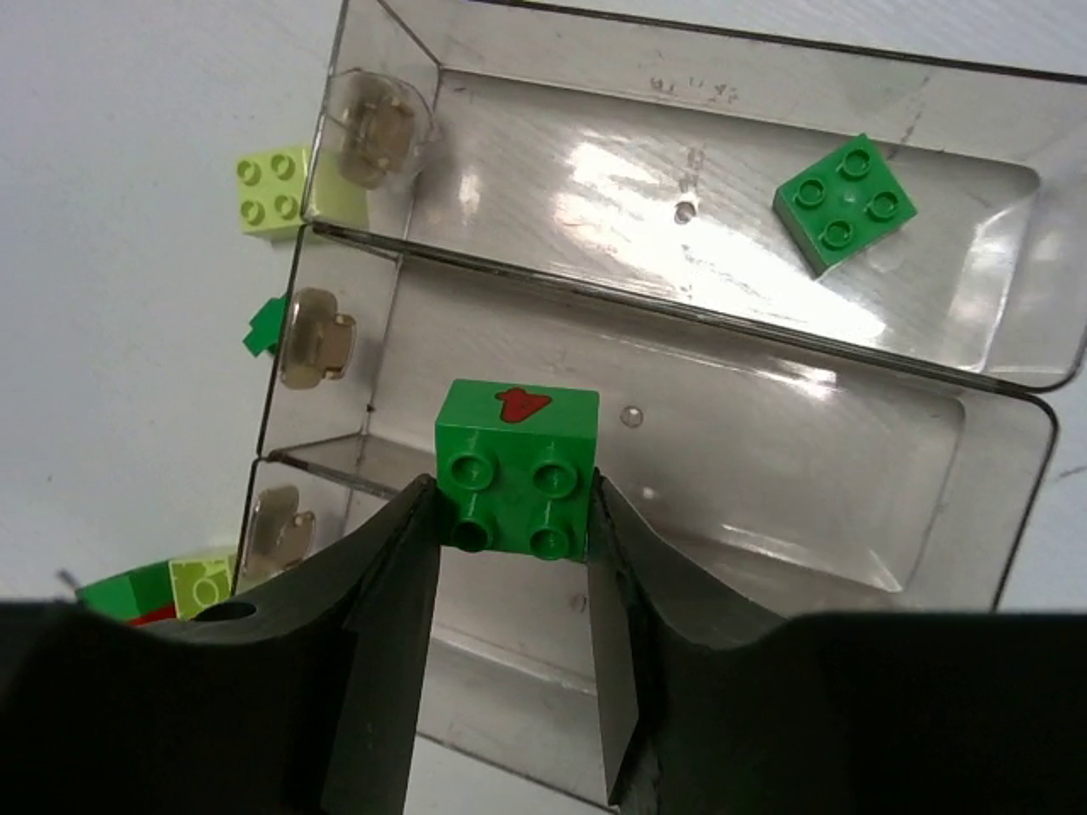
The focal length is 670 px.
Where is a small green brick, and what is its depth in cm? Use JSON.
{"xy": [269, 177], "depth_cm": 26.9}
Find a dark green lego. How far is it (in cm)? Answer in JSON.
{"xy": [515, 445], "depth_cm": 12.9}
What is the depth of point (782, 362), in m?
0.242
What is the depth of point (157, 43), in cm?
30.0
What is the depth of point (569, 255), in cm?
25.8
